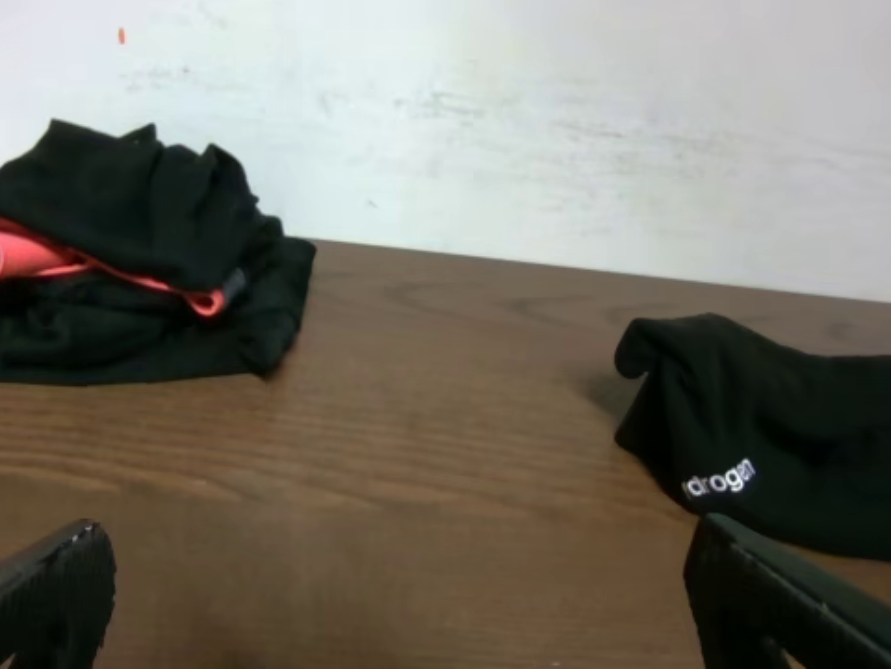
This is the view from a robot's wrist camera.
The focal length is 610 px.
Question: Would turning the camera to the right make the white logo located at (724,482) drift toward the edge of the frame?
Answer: no

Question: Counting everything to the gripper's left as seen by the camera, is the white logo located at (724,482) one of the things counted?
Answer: no

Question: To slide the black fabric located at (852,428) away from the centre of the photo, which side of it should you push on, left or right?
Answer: left

